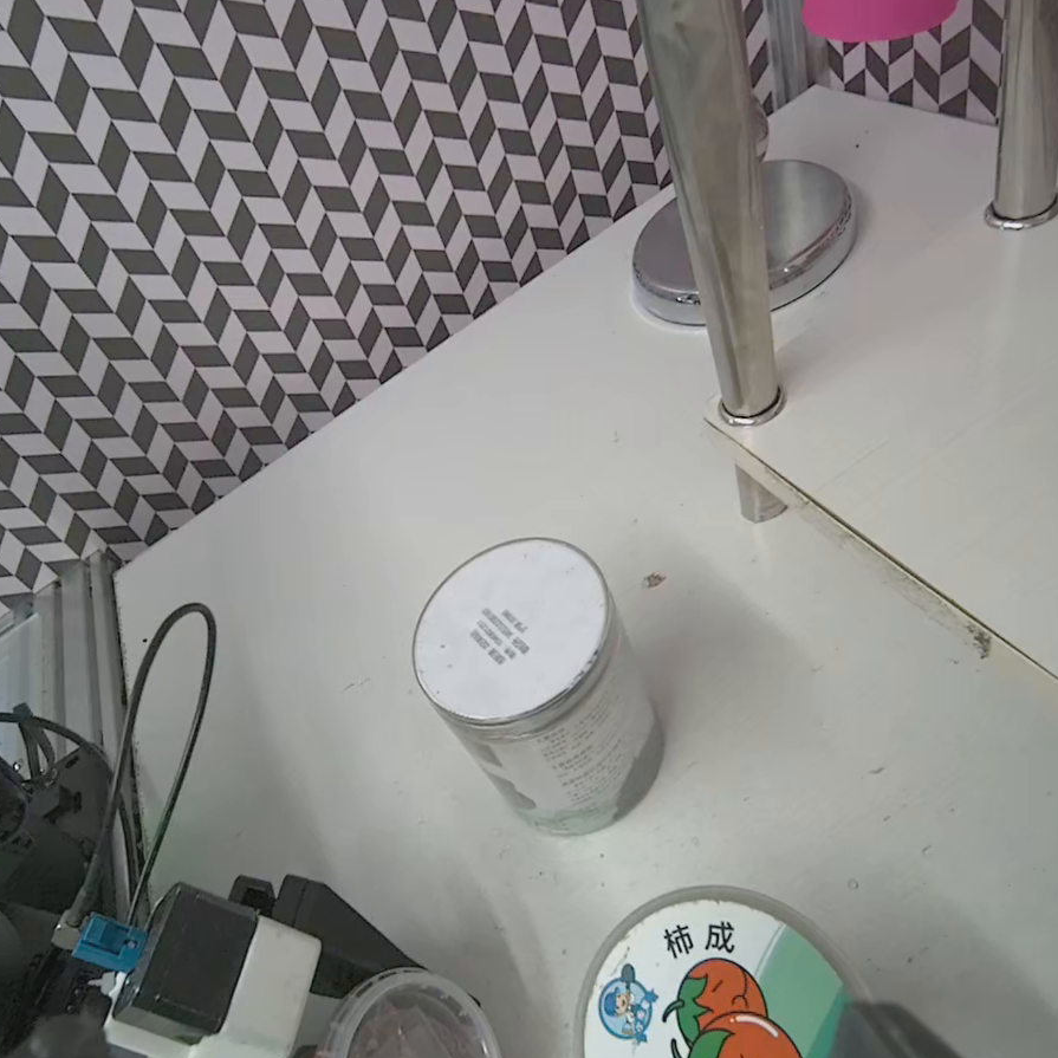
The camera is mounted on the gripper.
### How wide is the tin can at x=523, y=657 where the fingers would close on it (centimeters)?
7.7 centimeters

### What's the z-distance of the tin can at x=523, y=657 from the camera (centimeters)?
29.8 centimeters

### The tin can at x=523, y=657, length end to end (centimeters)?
12.0 centimeters

